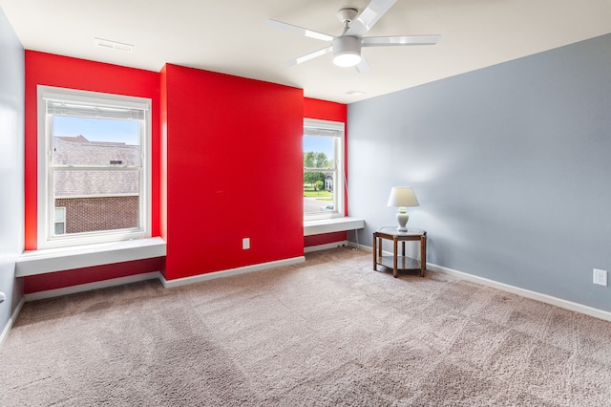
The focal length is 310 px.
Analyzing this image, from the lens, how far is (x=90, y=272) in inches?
131

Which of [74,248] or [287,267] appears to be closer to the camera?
[74,248]

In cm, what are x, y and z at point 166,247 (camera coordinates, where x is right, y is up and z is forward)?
(-151, -48, 338)

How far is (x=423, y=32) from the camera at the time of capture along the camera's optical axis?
8.41 feet

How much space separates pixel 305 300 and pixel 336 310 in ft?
1.20

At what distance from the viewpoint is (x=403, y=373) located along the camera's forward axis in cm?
192

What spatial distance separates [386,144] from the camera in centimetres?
463

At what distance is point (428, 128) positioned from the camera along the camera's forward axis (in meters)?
4.04

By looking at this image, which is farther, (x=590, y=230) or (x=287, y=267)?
(x=287, y=267)

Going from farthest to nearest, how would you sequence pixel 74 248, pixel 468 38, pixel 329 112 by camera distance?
pixel 329 112
pixel 74 248
pixel 468 38

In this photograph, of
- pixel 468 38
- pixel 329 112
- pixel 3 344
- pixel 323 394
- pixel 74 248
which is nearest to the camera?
pixel 323 394

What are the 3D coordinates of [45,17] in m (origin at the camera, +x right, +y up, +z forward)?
(-1.96, 1.40, 2.34)

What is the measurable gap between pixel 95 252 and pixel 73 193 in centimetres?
80

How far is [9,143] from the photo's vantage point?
2.44m

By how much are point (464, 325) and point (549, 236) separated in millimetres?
1317

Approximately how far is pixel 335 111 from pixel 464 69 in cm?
214

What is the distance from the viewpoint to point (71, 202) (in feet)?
11.0

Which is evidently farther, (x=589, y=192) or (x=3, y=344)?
(x=589, y=192)

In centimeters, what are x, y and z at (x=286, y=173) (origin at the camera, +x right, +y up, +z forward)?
(-25, 41, 421)

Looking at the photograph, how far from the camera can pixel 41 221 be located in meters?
3.12

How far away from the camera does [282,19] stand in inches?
93.7

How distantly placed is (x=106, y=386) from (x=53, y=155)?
99.9 inches

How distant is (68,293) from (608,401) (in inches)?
172
